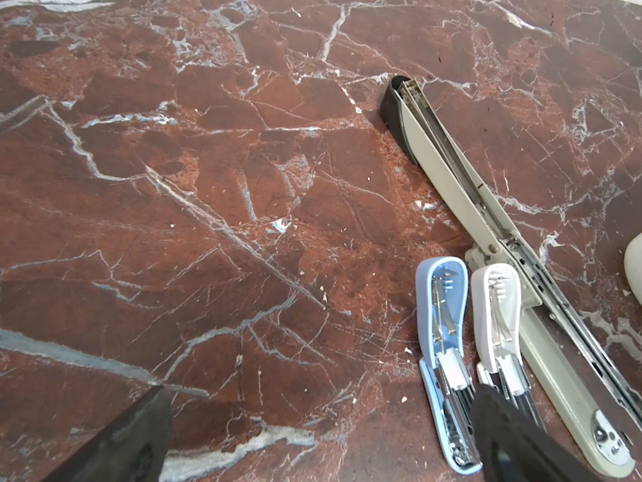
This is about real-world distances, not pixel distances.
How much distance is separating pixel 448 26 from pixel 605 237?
0.25 metres

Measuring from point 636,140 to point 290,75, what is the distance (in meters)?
0.39

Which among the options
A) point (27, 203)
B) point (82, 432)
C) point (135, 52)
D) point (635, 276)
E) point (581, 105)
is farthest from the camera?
point (581, 105)

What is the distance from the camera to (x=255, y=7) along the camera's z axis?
267 mm

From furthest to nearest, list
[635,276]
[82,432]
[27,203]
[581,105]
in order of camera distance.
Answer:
[581,105] → [635,276] → [27,203] → [82,432]

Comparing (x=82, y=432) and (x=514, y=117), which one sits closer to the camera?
(x=82, y=432)

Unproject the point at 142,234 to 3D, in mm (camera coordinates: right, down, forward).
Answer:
(-105, -4, 180)

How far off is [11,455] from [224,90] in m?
0.22

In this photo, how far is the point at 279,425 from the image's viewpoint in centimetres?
16.4

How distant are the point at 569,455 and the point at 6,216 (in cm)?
25.2

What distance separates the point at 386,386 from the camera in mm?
184

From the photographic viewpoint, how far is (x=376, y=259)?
0.690 ft

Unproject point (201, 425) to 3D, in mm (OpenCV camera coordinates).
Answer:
(-59, 86, 156)

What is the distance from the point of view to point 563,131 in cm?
30.9

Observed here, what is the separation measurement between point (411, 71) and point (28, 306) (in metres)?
0.32

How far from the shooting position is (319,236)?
0.21 metres

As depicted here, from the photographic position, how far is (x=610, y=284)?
251 mm

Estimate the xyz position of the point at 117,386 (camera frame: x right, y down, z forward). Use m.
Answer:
(-0.100, 0.066, 0.153)

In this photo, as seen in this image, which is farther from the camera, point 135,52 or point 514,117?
point 514,117

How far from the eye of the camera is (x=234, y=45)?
246 mm

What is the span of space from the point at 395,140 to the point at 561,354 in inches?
7.09

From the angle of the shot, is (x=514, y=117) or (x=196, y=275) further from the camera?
(x=514, y=117)

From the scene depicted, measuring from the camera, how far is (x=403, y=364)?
19.1 cm
